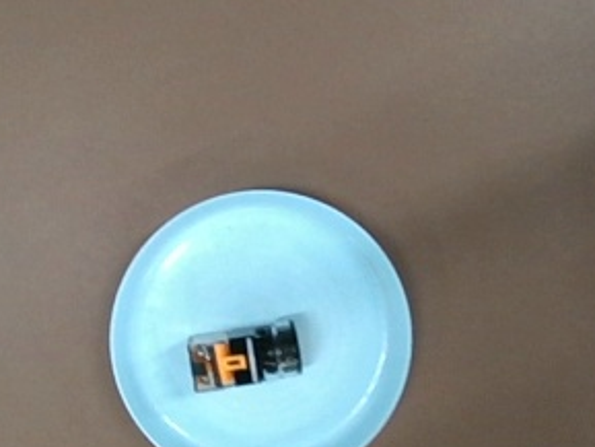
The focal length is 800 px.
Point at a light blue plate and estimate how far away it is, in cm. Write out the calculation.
Location: (252, 256)
Edges: (110, 339), (410, 339)
Size in pixels = 410 - 110 = 300 px
Actual size: about 18.7 cm
Depth = focal length * actual size / size in pixels = 800 * 18.7 / 300 = 49.9 cm
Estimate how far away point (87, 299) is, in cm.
50.5
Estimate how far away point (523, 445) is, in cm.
52.2
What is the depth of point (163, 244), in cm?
49.2
